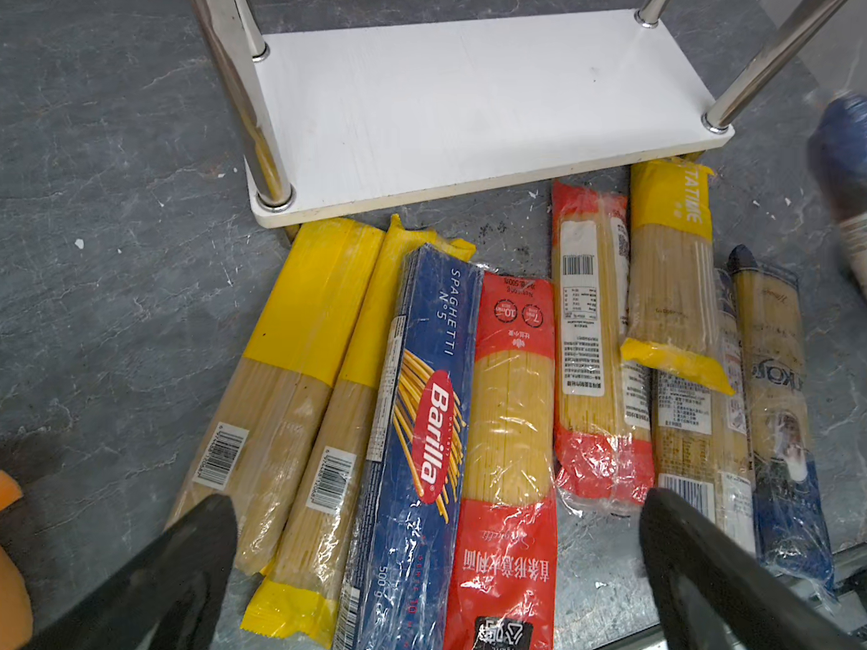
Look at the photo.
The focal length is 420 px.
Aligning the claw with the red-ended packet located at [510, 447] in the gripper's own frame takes 5.8 cm to the right and 16.1 cm down.
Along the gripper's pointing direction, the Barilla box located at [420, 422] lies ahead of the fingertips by 15.9 cm.
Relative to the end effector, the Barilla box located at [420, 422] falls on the left.
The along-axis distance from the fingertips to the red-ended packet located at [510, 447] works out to 17.3 cm.
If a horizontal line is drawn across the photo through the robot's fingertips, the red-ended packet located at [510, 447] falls above it.
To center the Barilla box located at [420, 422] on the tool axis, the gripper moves 1.1 cm to the left and 12.2 cm down.
